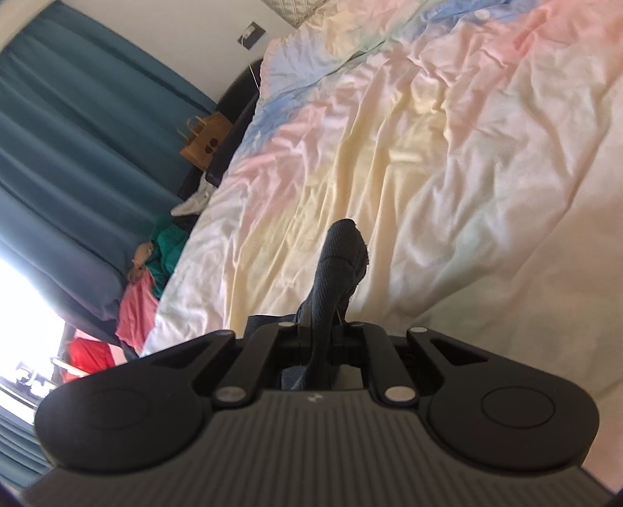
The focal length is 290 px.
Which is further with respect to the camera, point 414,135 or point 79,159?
point 79,159

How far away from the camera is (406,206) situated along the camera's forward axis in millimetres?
235

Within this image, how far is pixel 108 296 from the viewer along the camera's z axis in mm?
1205

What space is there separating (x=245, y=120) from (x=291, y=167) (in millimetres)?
723

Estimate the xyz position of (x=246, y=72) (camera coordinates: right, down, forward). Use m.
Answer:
(-0.371, -0.888, 1.291)

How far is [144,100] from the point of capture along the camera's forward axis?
54.61 inches

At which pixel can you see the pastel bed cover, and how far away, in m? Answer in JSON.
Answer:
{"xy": [448, 156], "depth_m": 0.220}

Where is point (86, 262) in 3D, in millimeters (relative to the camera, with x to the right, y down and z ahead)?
(-1193, 93, 1150)

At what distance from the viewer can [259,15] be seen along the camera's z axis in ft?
3.208

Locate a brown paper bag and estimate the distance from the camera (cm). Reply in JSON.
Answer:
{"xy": [206, 140], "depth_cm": 139.9}

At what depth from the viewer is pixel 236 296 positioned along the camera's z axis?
36.8cm

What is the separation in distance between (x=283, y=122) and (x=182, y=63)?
1.386m

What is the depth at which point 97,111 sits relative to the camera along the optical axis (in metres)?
1.201

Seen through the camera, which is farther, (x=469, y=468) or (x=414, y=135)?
(x=414, y=135)

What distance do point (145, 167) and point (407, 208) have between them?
163.0cm

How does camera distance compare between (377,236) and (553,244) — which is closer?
(553,244)

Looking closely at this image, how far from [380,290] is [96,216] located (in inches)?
62.86

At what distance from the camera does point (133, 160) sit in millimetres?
1361

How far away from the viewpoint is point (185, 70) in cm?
144.1
